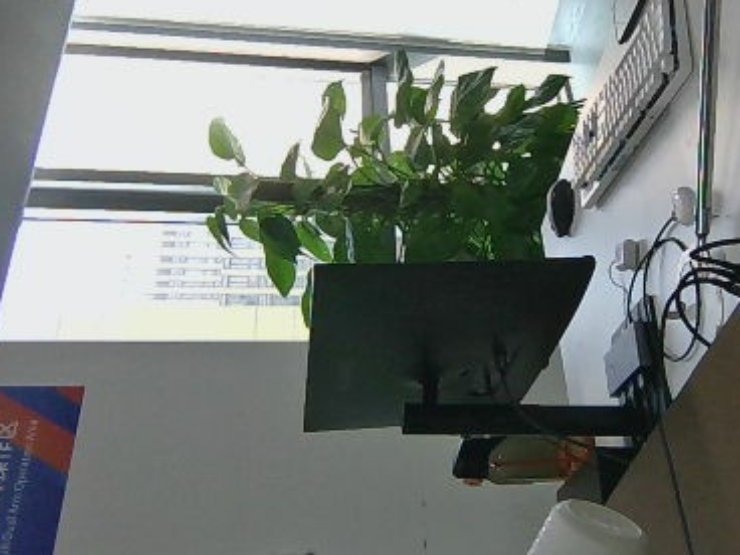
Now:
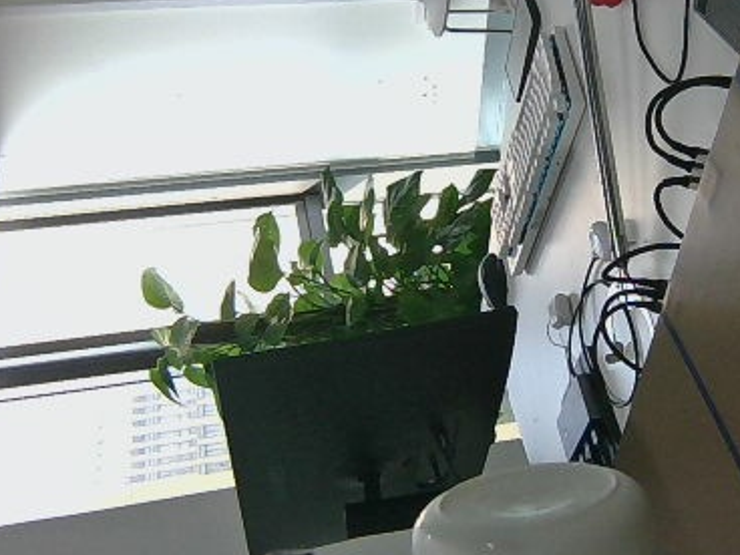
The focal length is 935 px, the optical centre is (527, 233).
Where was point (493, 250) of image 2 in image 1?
[567, 177]
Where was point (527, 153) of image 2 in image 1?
[623, 100]
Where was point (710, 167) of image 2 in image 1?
out of view
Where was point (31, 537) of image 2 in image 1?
[82, 355]
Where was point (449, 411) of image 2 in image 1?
[513, 336]
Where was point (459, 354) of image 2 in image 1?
[534, 291]
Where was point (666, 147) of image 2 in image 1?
out of view
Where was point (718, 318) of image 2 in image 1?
out of view
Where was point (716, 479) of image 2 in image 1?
out of view
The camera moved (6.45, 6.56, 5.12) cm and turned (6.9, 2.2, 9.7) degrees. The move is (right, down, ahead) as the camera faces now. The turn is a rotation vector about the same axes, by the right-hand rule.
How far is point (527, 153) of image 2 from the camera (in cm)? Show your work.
Same point in image 1: (623, 100)
Lens distortion: small
With the camera's turn undone = (623, 100) rotated by (-6.9, -2.2, -9.7) degrees = (572, 202)
Parallax in y = 202 - 153 = 49 px
Pixels from centre = 202 - 233 = -31 px
Depth = (focal length * move down - pixels from centre * move ahead) / parallax = (935 * 6.56 - (-31) * 5.12) / 49 = (6133.6 - (-158.72)) / 49 = 6292.32 / 49 = 128.4 cm
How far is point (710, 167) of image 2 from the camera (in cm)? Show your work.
Same point in image 1: out of view, so can't triangulate
Estimated depth: about 67.8 cm
